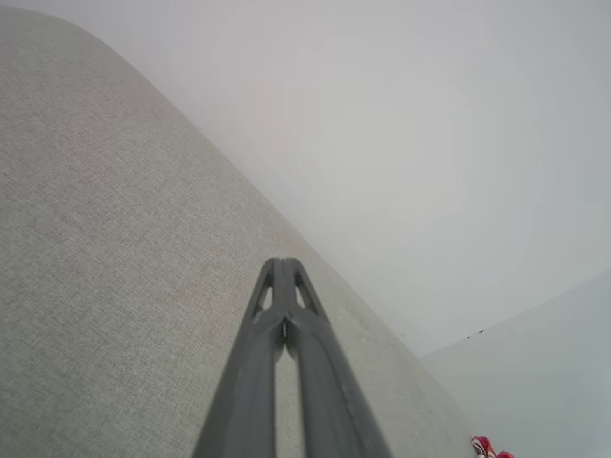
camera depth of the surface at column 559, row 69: 503mm.
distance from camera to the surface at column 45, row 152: 205mm.
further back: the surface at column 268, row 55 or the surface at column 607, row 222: The surface at column 607, row 222.
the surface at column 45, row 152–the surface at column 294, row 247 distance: 279mm.
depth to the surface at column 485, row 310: 809mm.
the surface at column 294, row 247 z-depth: 412mm.
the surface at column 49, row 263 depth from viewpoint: 168mm.
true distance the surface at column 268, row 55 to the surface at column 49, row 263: 491mm.
